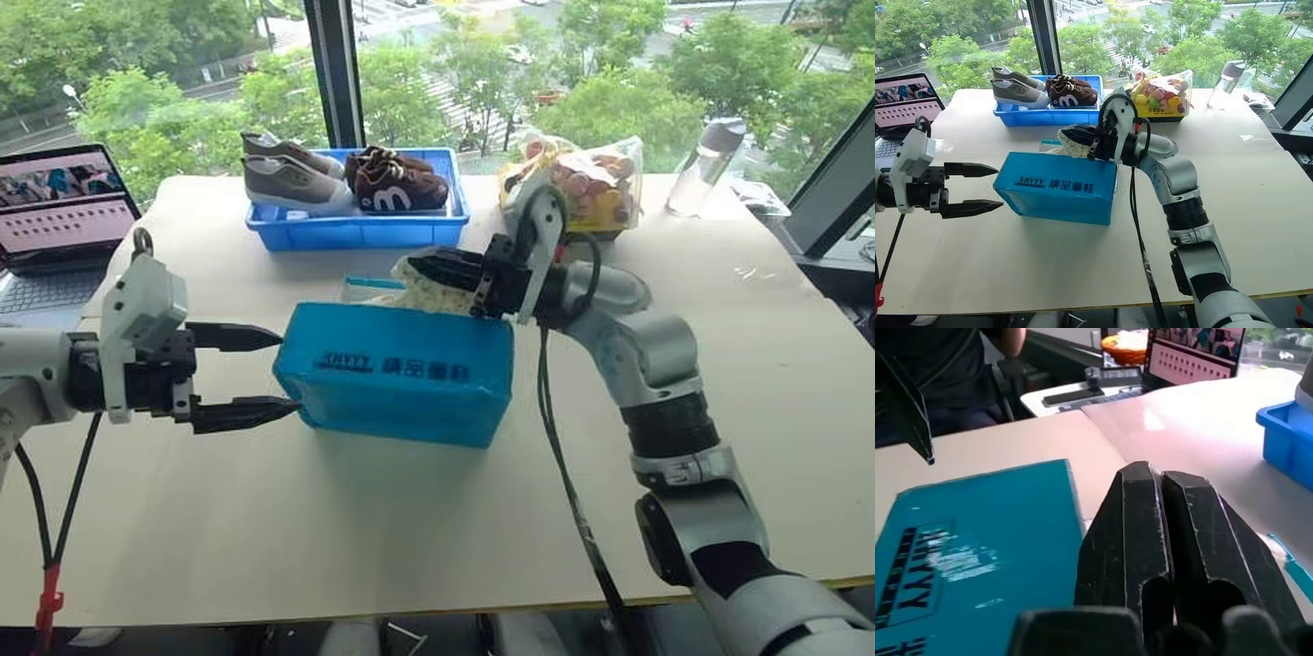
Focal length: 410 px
Need depth of the surface at [1301, 392] from the camera. Give it in cm. No need to be exact. Answer: 43
Which is the more faraway one, the surface at [1057, 601] or the surface at [1213, 560]? Answer: surface at [1057, 601]
The surface at [1237, 445] is how far from the camera in cm? No need to be exact. Answer: 51
